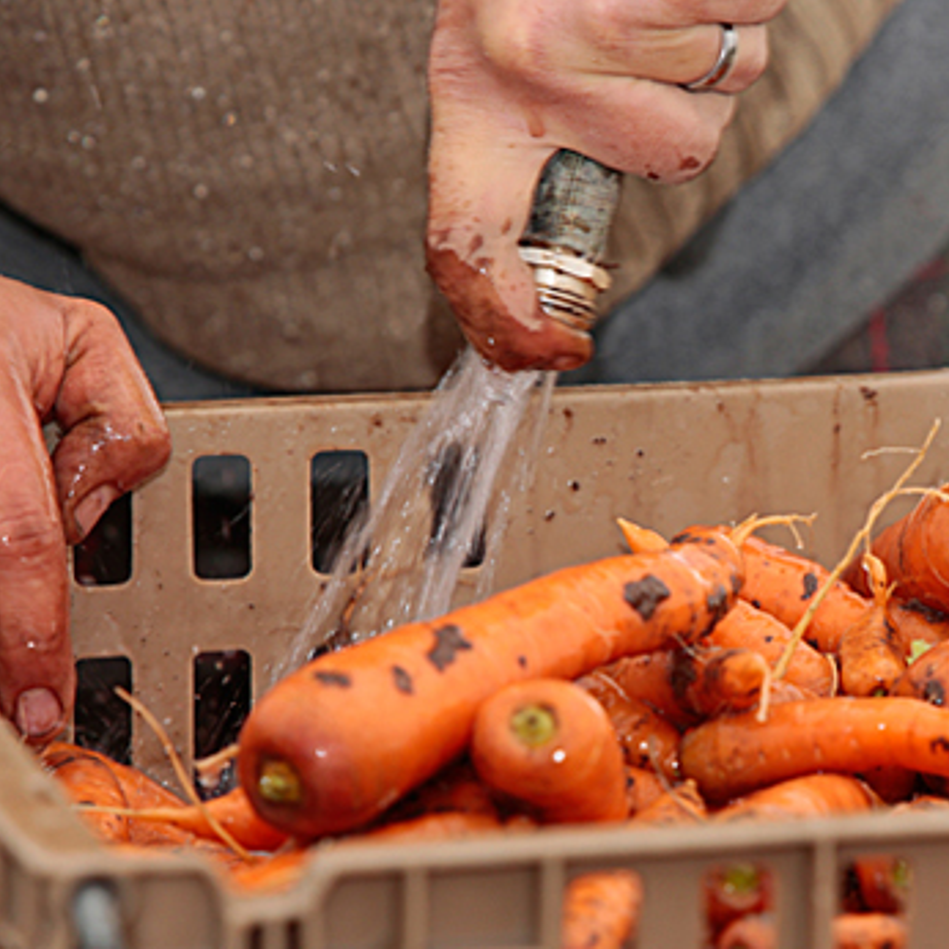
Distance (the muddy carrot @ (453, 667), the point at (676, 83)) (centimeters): 23.4
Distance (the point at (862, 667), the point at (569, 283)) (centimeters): 16.0
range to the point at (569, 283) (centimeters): 75.3
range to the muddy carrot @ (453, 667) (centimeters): 63.4
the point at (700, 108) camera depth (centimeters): 77.9
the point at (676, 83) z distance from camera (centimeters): 76.5
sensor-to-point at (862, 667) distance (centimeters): 74.1
